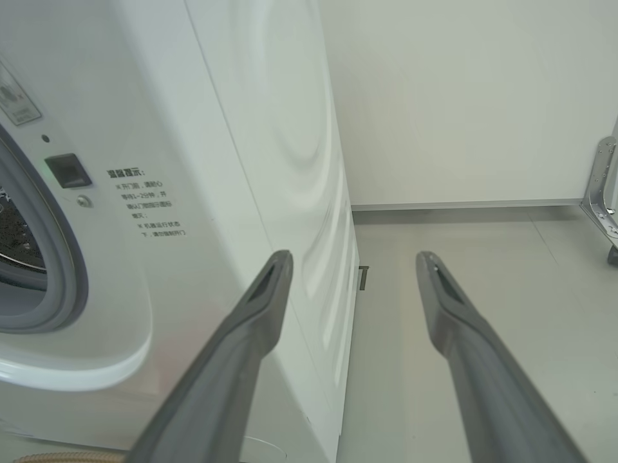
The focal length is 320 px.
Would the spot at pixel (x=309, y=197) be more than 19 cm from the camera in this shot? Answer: Yes.
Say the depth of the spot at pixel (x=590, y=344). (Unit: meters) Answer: Roughly 0.477 m.
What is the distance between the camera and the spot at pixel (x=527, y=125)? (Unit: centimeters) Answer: Close to 61.2 cm.
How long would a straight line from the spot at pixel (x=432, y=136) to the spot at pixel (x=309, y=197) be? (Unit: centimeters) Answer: 45.0 cm
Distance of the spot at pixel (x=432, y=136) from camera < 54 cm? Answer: No.
